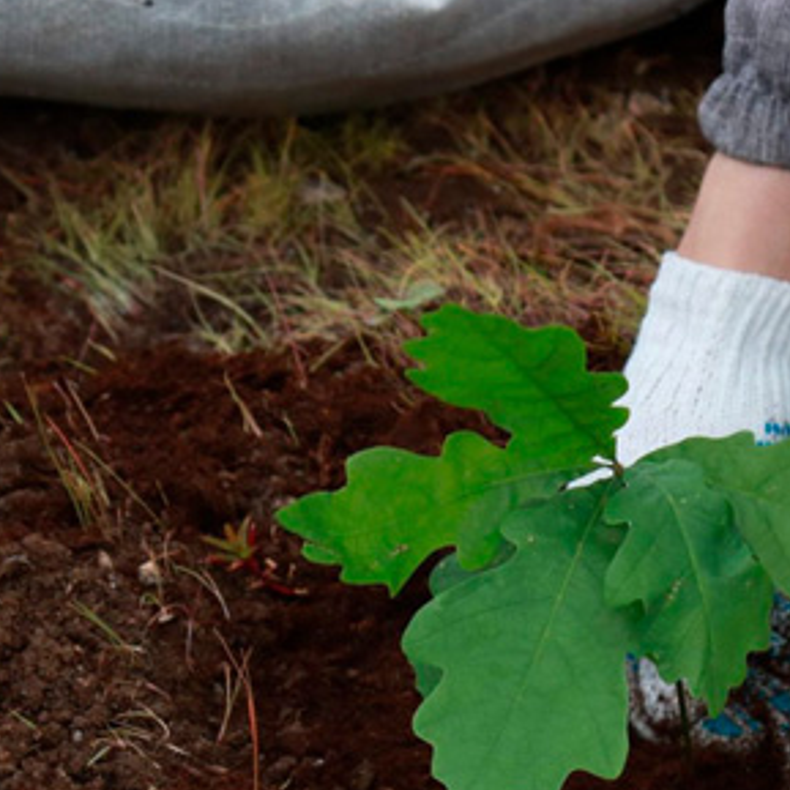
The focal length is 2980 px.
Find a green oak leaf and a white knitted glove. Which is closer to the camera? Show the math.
Green oak leaf: at (528, 662), depth ≈ 91.6 cm
White knitted glove: at (717, 395), depth ≈ 110.2 cm
Compare the depths: 91.6 < 110.2
Answer: green oak leaf
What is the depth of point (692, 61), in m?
1.452
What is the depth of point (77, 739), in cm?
104.7
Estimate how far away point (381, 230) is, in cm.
134.2
